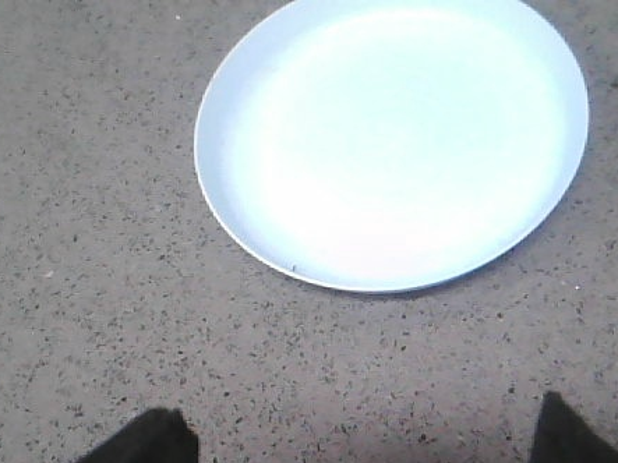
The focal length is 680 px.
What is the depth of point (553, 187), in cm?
29.8
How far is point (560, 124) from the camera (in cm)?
31.5
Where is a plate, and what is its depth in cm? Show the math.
Location: (384, 142)
Endpoints: (194, 146), (583, 146)
Size in pixels = 583 − 194 = 389 px
Physical size ≈ 18.0 cm
Distance = focal length × physical size ÷ size in pixels = 680 × 18.0 ÷ 389 = 31.5 cm
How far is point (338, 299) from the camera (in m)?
0.307
